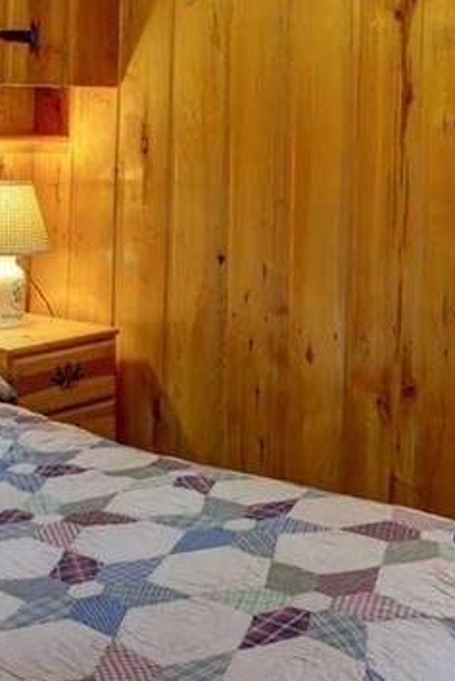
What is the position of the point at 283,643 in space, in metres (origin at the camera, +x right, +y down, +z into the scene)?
(0.07, 0.40, 1.63)

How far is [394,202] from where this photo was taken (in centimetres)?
292

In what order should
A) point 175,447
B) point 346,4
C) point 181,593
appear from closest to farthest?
point 181,593, point 346,4, point 175,447

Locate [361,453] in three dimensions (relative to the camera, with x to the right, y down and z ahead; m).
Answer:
(0.34, 0.28, 3.04)

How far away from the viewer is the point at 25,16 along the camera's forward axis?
3341mm

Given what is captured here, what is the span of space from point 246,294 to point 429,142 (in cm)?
71

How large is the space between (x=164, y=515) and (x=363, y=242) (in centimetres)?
110

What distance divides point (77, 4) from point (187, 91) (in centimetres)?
41

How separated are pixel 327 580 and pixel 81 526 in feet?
1.55

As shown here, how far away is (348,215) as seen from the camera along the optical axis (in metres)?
3.02

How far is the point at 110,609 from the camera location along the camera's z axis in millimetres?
1750

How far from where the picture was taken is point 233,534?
2.06 m

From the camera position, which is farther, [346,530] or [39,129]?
[39,129]

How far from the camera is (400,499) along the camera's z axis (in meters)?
2.96

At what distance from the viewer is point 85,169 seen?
367cm

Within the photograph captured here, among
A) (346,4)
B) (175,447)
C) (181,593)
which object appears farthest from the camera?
(175,447)

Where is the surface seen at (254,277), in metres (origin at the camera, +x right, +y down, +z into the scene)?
(0.07, -0.17, 3.26)

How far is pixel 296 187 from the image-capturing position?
10.3ft

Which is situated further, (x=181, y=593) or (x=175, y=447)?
(x=175, y=447)

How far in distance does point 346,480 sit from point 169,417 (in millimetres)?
647

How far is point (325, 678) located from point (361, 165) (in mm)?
1686

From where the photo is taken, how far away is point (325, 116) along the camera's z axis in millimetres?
3044
